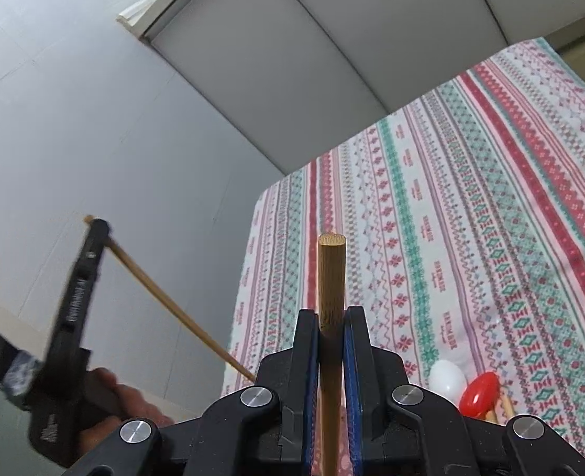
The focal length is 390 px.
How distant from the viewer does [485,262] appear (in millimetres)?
356

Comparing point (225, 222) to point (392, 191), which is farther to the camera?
point (225, 222)

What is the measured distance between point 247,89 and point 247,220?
1.200ft

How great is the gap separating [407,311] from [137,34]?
0.977m

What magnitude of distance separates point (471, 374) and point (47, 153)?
2.462ft

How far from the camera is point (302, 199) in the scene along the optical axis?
65.9 centimetres

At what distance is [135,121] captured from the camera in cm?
82.8

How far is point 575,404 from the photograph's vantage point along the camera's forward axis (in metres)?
0.220

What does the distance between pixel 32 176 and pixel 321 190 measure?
522mm

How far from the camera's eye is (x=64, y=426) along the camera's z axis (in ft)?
0.555

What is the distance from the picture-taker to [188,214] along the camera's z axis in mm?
865

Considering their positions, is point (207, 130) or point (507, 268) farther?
point (207, 130)

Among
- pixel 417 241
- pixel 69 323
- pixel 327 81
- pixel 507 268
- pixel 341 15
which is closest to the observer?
pixel 69 323

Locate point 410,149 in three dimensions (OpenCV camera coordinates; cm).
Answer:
(17.1, -12.8, 53.9)

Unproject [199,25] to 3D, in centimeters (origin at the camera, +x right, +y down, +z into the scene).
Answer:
(-25.6, -54.6, 89.4)

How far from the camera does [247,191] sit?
1.058 meters

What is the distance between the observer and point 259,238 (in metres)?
0.680
